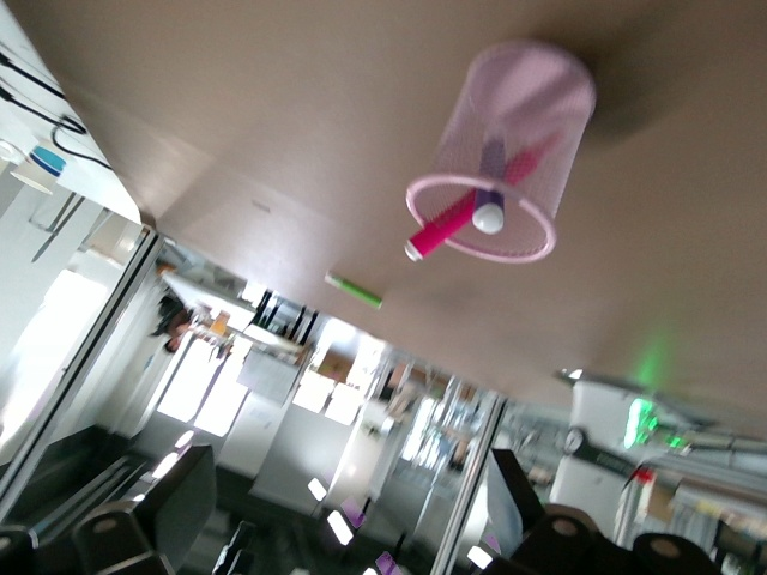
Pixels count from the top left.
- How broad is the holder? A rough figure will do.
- Just about 76 mm.
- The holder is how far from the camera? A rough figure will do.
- It's roughly 256 mm from the lens.
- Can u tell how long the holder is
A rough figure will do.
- Best guess, 130 mm.
